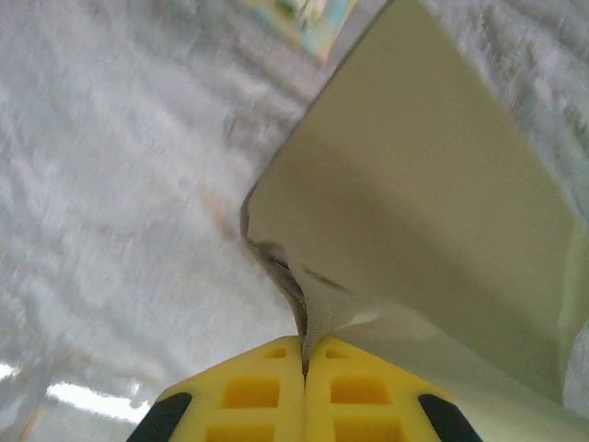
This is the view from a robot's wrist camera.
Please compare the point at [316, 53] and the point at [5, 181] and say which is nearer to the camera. the point at [5, 181]
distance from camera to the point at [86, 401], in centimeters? about 23.8 centimeters
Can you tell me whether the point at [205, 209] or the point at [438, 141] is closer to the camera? the point at [205, 209]
